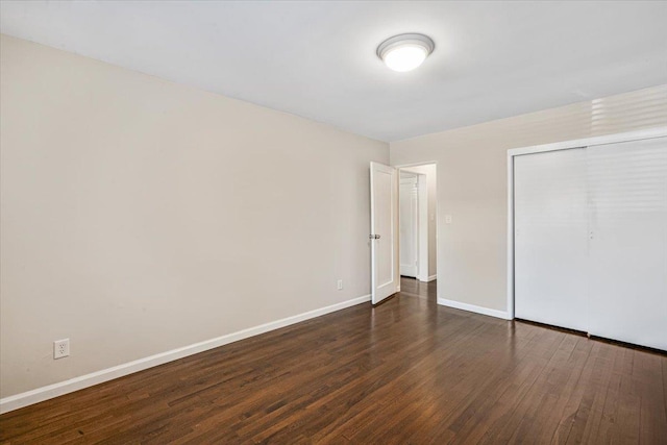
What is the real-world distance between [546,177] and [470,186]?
0.85 meters

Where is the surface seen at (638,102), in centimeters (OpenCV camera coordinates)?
(298, -117, 292)

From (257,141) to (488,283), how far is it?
3.39m

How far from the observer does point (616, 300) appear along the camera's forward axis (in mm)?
3076

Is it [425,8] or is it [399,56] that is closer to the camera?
[425,8]

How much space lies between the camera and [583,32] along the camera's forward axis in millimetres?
2004

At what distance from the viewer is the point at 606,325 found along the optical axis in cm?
313

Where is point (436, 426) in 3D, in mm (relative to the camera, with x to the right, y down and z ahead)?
(634, 1261, 1847)

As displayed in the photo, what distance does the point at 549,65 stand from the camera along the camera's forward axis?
7.96ft

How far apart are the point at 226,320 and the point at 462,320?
9.15 ft

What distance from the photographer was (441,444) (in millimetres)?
1700

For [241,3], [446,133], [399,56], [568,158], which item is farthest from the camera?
[446,133]

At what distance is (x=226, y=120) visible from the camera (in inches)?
120

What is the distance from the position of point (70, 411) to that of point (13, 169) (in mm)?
1679

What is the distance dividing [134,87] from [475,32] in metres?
2.65

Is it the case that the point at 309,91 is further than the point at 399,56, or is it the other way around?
the point at 309,91

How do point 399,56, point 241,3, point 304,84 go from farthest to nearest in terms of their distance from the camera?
point 304,84
point 399,56
point 241,3

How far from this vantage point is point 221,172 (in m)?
3.00

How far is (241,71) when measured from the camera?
2504 millimetres

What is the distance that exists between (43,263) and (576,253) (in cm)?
491

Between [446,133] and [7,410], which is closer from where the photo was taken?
[7,410]

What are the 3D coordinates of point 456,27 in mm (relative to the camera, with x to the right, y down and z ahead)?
(800, -1262, 1938)

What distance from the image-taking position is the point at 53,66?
2.16m
